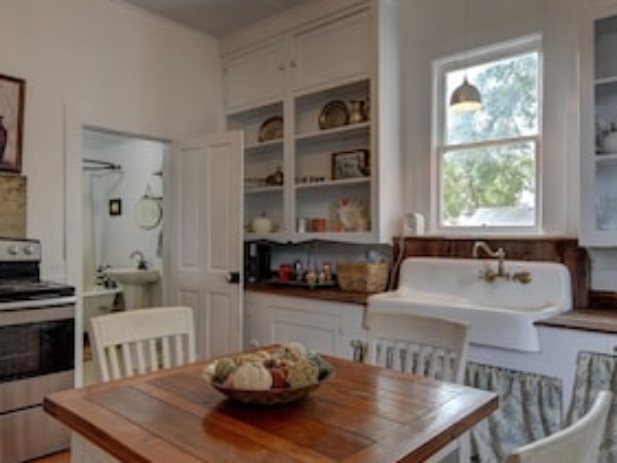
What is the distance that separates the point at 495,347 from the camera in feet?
8.04

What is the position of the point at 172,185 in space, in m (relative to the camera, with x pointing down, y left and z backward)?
(-0.38, 1.14, -4.10)

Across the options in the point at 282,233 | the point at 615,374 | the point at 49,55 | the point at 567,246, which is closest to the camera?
the point at 615,374

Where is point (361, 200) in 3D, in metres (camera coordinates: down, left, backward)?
(-0.22, -0.37, -3.69)

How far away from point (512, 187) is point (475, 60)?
88 centimetres

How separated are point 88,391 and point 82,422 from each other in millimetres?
238

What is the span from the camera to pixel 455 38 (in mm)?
3335

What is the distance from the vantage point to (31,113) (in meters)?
3.23

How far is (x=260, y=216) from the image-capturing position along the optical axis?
431cm

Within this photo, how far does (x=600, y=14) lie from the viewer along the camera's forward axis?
2523 mm

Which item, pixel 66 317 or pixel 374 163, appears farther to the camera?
pixel 374 163

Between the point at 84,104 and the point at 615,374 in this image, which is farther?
the point at 84,104

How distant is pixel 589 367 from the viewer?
7.19ft

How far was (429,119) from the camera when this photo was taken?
3.46 m

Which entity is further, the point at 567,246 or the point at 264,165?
the point at 264,165

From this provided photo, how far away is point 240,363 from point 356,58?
2.70 meters

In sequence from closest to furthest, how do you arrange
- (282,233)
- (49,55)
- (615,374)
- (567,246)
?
(615,374) < (567,246) < (49,55) < (282,233)

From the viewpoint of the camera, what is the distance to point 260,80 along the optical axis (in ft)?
13.4

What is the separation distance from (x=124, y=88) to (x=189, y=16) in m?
0.80

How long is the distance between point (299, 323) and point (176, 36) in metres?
2.54

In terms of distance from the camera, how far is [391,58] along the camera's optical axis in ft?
11.4

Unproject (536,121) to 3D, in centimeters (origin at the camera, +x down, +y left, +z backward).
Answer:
(-65, -134, -305)

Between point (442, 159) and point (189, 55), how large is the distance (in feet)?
7.40
